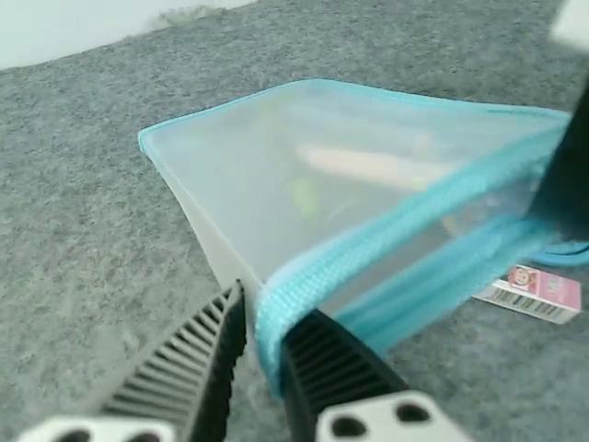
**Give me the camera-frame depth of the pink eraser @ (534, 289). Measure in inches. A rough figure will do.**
About 7 inches.

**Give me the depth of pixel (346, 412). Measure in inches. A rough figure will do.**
About 3 inches.

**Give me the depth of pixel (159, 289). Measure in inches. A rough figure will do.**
About 8 inches.

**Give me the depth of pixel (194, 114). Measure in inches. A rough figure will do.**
About 11 inches.

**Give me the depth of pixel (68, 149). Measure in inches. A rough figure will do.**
About 11 inches.

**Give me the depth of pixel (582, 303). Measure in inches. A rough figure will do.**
About 7 inches.

